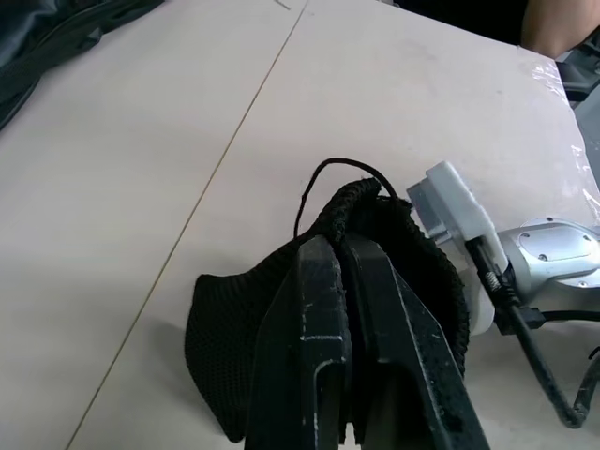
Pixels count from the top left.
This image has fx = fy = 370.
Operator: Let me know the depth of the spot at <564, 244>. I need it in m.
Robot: 0.207 m.
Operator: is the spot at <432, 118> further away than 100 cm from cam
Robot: No.
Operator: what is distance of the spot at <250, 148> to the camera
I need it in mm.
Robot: 332 mm.
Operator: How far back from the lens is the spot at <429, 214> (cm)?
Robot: 18.1 cm.
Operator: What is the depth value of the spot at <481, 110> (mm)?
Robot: 437 mm.
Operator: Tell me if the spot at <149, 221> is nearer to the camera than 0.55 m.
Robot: Yes.
